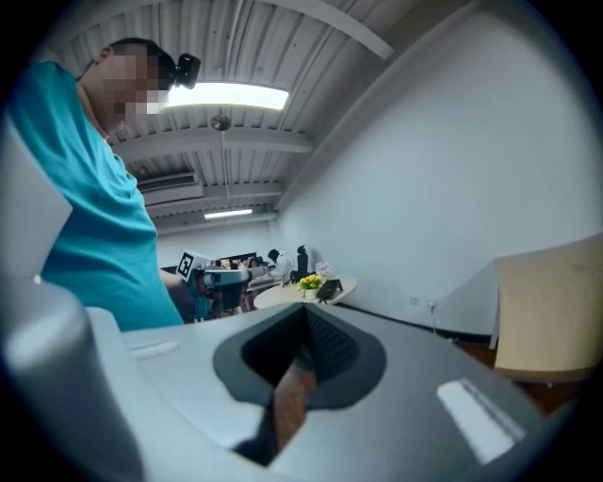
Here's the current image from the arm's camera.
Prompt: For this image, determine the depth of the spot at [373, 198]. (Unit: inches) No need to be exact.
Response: 54in.

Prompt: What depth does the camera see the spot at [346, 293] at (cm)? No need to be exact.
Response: 95cm.

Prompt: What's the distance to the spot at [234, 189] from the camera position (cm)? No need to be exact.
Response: 287cm.

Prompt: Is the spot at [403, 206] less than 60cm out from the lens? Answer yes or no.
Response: No.

